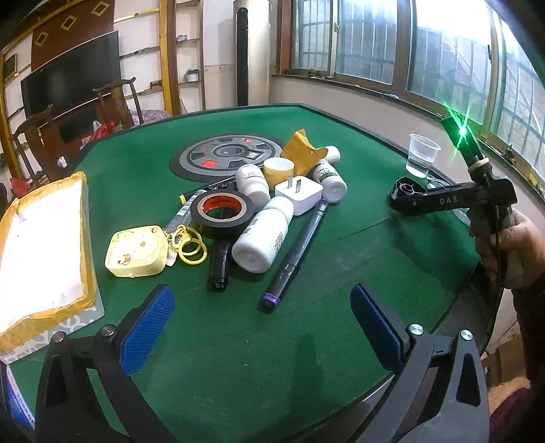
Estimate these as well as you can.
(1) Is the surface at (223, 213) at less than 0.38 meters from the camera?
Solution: Yes
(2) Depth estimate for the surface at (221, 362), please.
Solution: Somewhere near 11.3 centimeters.
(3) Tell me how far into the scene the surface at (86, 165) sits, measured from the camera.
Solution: Its depth is about 35.5 centimeters.
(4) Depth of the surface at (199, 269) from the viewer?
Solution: Approximately 16.9 centimeters.
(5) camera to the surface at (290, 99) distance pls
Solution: I'd estimate 163.9 centimeters.
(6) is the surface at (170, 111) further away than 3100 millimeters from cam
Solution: No
